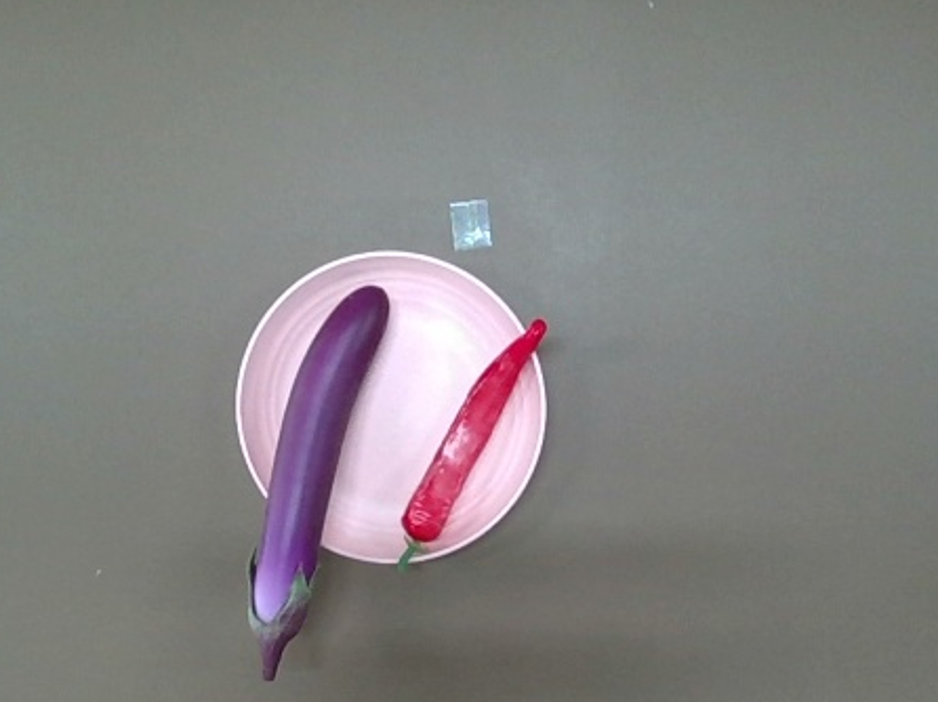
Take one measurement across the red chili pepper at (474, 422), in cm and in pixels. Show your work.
Actual size: about 16.0 cm
Edges: (400, 564), (519, 337)
Size in the image = sqrt((519 - 400)^2 + (564 - 337)^2) = 256 px
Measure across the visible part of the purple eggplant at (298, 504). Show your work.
Actual size: about 22.1 cm
Edges: (261, 641), (357, 288)
Size in the image = sqrt((357 - 261)^2 + (641 - 288)^2) = 366 px
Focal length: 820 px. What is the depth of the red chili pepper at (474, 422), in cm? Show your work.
Distance from the camera = focal length * actual size / size in the image = 820 * 16.0 / 256 = 51.2 cm
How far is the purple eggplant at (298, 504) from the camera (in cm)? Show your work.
Distance from the camera = focal length * actual size / size in the image = 820 * 22.1 / 366 = 49.5 cm
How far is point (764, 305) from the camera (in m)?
0.51
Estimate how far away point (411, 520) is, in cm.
51.1
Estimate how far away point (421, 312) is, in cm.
51.8
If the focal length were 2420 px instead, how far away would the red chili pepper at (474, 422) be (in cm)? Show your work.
Distance from the camera = focal length * actual size / size in the image = 2420 * 16.0 / 256 = 151.2 cm
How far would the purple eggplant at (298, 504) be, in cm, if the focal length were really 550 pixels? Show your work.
Distance from the camera = focal length * actual size / size in the image = 550 * 22.1 / 366 = 33.2 cm
